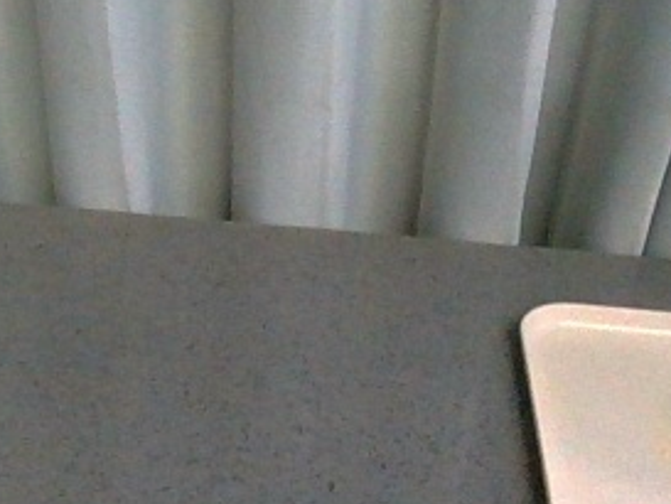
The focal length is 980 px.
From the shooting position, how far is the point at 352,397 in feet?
1.73

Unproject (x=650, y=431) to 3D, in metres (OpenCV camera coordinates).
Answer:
(0.160, 0.092, 0.516)

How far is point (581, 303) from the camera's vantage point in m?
0.64

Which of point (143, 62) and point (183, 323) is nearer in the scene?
point (183, 323)

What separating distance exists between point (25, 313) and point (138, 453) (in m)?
0.15

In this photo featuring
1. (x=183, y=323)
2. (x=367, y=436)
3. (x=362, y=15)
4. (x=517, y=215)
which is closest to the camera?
(x=367, y=436)

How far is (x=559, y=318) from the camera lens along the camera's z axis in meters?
0.60

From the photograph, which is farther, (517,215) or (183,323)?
(517,215)

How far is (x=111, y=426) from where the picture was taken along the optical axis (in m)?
0.48

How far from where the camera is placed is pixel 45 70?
25.85 inches

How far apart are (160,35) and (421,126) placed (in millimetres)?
189

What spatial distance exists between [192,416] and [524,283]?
258 millimetres

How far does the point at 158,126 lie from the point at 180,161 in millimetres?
32

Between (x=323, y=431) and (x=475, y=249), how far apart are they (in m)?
0.25

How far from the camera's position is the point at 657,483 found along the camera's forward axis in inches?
18.86

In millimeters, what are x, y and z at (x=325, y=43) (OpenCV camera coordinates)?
(-7, -132, 633)

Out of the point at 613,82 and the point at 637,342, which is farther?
the point at 613,82

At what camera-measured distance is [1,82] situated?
686 mm

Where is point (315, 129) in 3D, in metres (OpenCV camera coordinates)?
(-0.014, -0.082, 0.666)

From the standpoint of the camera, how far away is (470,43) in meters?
0.63

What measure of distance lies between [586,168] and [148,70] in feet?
1.00

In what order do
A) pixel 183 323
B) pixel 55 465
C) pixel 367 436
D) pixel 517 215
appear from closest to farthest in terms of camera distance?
1. pixel 55 465
2. pixel 367 436
3. pixel 183 323
4. pixel 517 215

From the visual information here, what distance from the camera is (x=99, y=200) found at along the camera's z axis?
706mm
